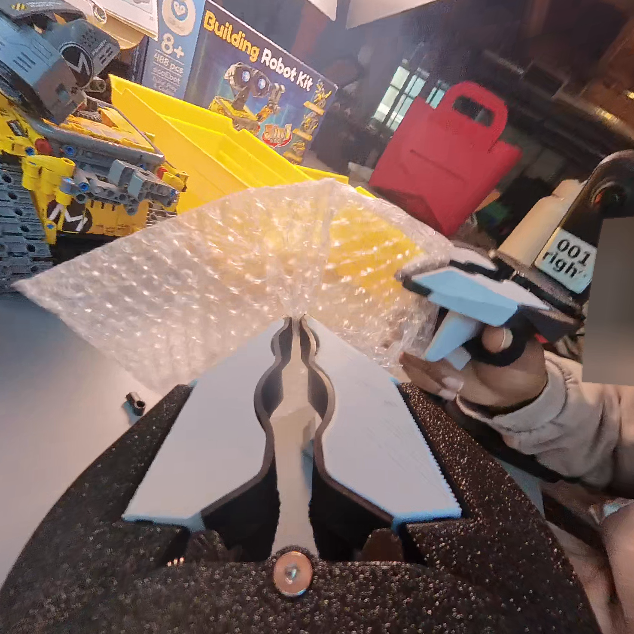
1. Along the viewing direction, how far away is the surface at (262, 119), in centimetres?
65.3 centimetres.
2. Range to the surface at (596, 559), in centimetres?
31.5 centimetres.
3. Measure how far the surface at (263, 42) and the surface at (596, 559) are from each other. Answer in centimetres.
78.2 centimetres.
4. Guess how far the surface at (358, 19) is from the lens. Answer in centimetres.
65.4 centimetres.
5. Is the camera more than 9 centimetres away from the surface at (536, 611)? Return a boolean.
False
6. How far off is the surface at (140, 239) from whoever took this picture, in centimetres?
15.4 centimetres.
